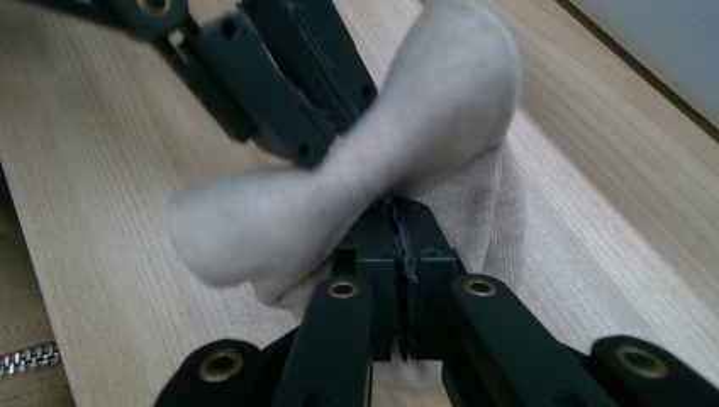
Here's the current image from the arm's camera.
### depth from camera for the surface at (431, 375)
Around 0.100 metres

### depth from camera for the sock near (424, 109)
Around 0.078 metres

### depth from camera for the surface at (122, 251)
Around 0.127 metres

